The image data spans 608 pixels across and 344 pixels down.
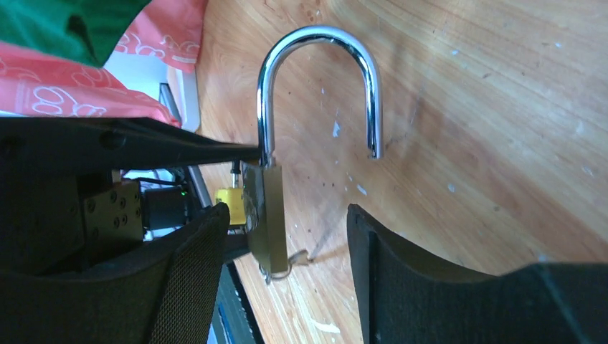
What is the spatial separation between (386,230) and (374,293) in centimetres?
2.4

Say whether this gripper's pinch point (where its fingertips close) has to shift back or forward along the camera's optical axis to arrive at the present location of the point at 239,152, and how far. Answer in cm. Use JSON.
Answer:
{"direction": "forward", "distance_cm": 1.9}

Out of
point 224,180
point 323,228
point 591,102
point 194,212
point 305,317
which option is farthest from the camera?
point 194,212

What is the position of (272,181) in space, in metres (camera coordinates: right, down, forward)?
(-0.013, 0.005, 0.142)

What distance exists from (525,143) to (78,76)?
17.16 inches

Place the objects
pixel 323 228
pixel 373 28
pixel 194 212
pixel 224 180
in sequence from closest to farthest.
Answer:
pixel 373 28
pixel 323 228
pixel 224 180
pixel 194 212

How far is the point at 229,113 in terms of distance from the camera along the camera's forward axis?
33.9 cm

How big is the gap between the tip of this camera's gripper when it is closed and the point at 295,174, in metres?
0.087

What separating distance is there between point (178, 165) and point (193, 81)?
326mm

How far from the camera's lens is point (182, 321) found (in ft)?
0.288

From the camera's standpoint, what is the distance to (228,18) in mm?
325

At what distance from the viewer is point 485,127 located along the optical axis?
0.119m

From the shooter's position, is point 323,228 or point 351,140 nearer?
point 351,140

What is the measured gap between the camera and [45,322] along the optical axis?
0.045 m

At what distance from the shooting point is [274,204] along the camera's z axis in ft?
0.474

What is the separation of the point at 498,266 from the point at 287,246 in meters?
0.160

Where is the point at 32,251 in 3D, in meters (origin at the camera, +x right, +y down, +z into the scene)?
(-0.103, 0.031, 0.117)

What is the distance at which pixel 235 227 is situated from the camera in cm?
29.1

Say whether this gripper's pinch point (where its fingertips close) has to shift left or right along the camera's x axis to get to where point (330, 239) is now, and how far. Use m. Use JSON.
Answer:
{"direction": "right", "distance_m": 0.026}

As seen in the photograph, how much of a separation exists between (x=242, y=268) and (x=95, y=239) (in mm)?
198

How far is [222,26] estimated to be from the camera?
34.2 centimetres

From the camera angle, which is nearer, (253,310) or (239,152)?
(239,152)

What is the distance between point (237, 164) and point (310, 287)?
0.126 m

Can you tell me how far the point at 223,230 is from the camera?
0.432 ft

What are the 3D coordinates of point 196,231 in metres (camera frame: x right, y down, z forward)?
(-0.035, 0.020, 0.103)

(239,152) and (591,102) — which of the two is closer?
(591,102)

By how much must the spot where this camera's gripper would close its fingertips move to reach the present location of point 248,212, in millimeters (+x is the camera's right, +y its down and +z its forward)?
(-23, 4, 24)
